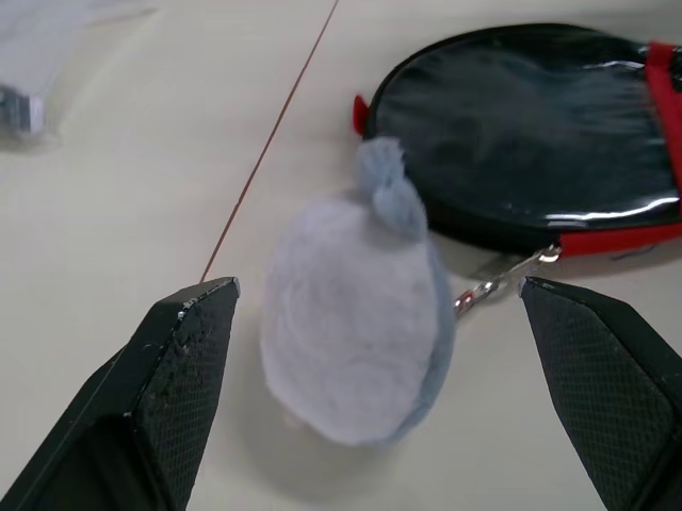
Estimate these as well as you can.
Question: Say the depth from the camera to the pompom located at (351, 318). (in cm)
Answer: 12.8cm

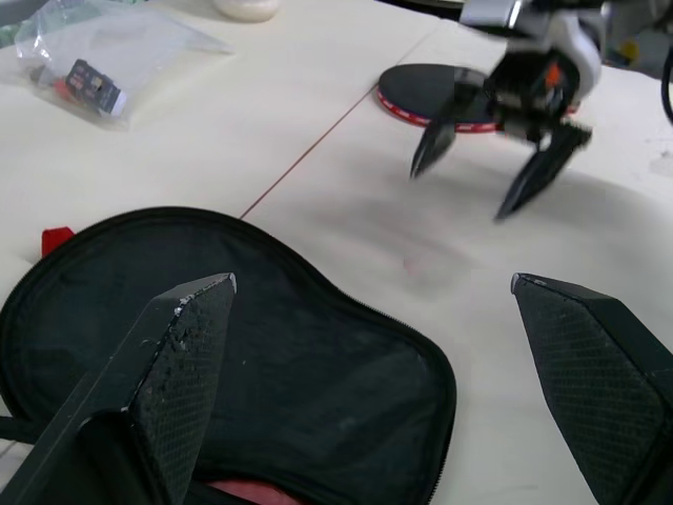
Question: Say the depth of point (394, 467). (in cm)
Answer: 21.6cm

